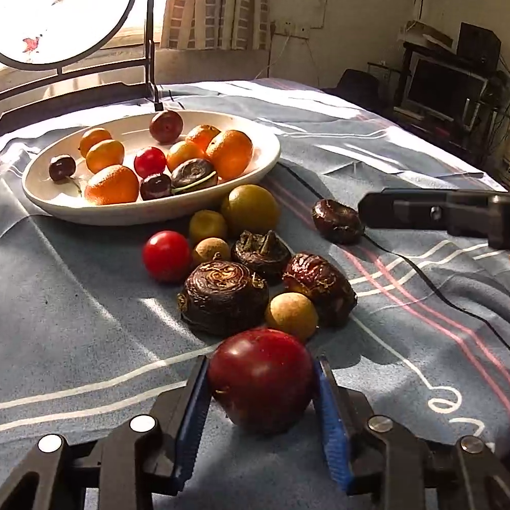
If the picture were reflected across its vertical centre line, is the red fruit at (259, 372) then to the left or right of the tangerine at (114, 183)?
Answer: left
Of the yellow-green fruit at (290, 313) and the red fruit at (259, 372), is the yellow-green fruit at (290, 313) the one that isn't nearer the camera?
Answer: yes
Using pixel coordinates with the origin at the top-left corner, does the red fruit at (259, 372) have a smaller x value than the tangerine at (114, 183)?
Answer: no
